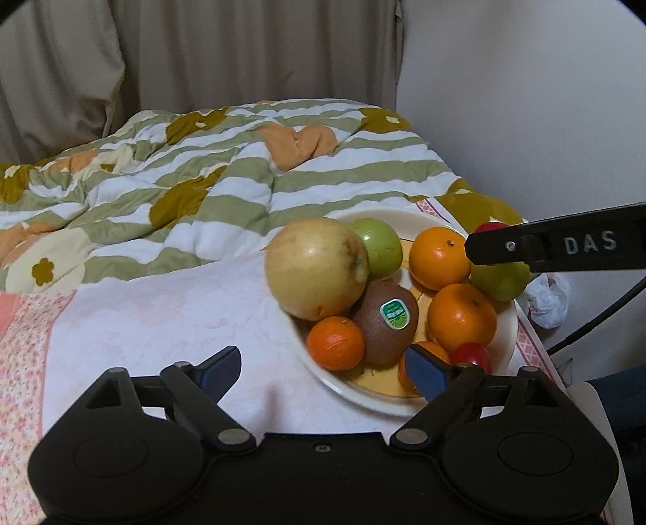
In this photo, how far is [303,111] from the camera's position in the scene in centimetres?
93.6

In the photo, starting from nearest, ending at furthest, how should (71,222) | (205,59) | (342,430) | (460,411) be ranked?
(460,411), (342,430), (71,222), (205,59)

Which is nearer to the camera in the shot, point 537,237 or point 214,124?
point 537,237

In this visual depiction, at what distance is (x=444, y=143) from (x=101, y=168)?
1.14 meters

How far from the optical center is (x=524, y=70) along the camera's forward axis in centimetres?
49.3

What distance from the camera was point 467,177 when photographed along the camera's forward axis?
0.88m

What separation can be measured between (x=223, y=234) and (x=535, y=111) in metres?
0.79

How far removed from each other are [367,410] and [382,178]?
0.60 m

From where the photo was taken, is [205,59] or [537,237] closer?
[537,237]

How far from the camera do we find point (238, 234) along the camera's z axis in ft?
1.73

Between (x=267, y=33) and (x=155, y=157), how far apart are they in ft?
2.19

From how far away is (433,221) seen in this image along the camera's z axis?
281 mm

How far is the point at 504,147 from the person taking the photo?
67.7 cm

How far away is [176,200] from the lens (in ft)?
1.93

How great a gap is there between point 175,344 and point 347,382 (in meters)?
0.14

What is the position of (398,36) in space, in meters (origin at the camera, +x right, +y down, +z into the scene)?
(0.299, -0.974, 0.875)

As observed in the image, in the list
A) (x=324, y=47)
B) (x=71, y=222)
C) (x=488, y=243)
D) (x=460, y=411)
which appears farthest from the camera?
(x=324, y=47)

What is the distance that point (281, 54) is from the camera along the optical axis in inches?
37.87

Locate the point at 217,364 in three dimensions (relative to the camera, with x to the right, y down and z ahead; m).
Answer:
(-0.045, 0.036, 0.121)

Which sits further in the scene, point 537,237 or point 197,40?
point 197,40

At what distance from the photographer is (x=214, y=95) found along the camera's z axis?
103.6 centimetres

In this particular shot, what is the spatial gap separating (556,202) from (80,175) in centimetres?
130.9

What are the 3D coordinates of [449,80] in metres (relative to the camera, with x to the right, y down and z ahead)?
(0.421, -0.668, 0.773)
